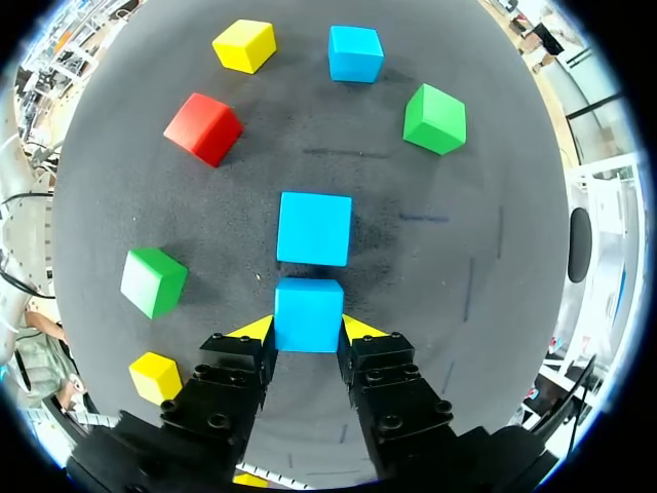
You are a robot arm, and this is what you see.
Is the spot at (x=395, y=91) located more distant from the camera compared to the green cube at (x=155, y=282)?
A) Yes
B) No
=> A
